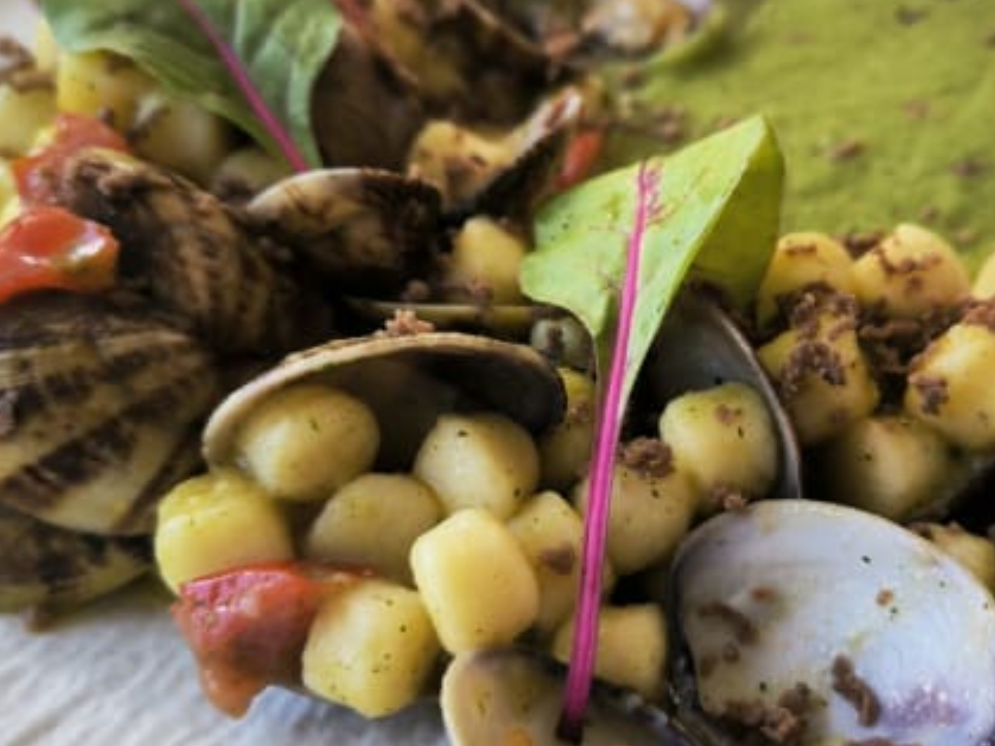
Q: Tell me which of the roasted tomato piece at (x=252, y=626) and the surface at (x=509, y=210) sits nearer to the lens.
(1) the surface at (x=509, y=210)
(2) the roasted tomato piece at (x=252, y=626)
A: (2) the roasted tomato piece at (x=252, y=626)
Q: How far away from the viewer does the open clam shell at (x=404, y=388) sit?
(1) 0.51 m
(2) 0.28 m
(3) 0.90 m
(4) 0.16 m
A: (2) 0.28 m
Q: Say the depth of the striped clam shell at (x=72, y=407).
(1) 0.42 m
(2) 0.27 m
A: (2) 0.27 m
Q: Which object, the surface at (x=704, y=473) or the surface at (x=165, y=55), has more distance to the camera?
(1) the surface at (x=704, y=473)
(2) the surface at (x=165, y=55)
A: (2) the surface at (x=165, y=55)
